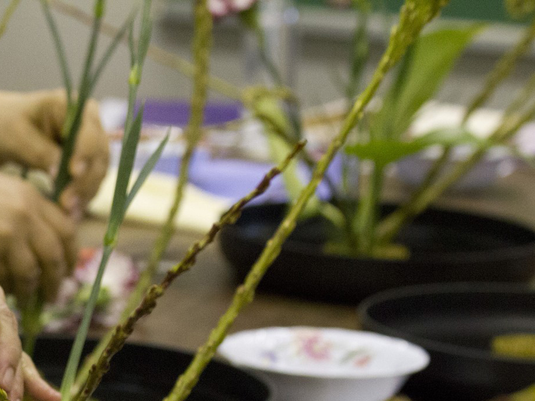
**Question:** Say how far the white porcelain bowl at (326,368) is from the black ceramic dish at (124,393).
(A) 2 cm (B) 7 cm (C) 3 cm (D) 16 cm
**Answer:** (D)

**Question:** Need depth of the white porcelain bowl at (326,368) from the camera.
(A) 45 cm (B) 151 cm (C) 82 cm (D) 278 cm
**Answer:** (B)

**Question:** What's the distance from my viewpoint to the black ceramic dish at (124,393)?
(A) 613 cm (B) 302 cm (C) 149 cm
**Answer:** (C)

